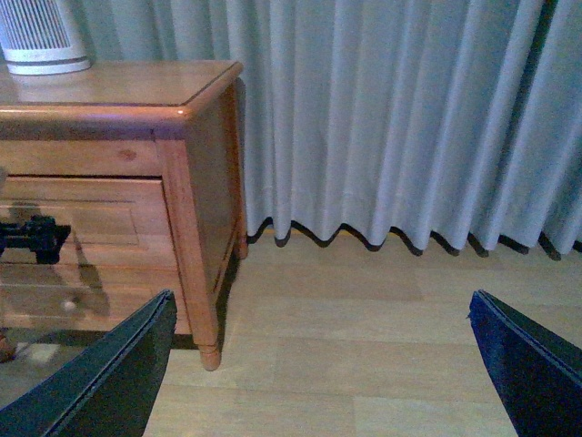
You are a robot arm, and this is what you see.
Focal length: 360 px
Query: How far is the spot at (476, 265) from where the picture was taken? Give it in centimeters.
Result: Its depth is about 97.3 cm.
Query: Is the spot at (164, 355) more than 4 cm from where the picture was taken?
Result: yep
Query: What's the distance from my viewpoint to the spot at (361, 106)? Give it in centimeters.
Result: 86.2 cm.
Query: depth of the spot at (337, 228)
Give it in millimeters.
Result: Somewhere near 1129 mm.
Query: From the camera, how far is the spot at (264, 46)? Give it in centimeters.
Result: Somewhere near 79.8 cm.
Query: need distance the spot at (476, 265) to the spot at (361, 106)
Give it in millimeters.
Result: Best guess: 526 mm.
